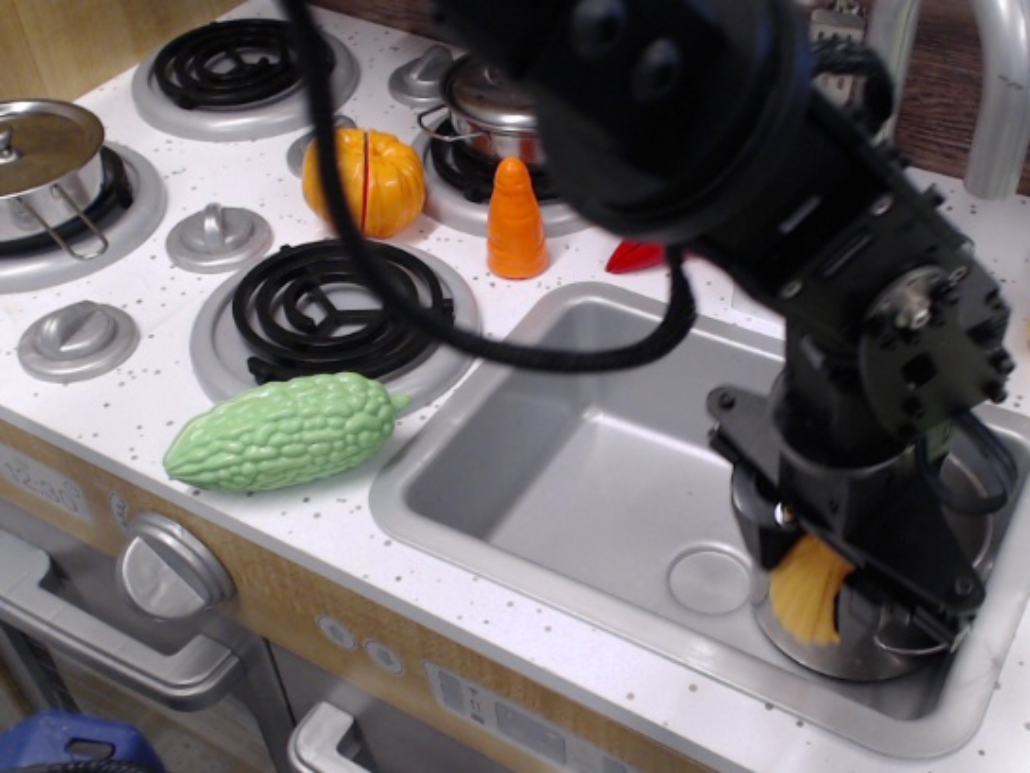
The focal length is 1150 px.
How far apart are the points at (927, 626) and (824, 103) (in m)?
0.194
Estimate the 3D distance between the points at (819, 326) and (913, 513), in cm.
12.0
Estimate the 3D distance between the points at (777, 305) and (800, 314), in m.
0.007
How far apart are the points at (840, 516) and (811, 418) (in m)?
0.039
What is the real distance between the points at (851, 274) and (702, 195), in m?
0.053
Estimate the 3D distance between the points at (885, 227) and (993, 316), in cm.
6.8
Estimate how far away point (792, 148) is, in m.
0.174
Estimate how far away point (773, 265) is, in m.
0.218
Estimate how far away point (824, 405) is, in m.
0.279
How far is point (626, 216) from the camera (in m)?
0.184
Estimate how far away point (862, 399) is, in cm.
26.9
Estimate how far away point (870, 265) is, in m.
0.219
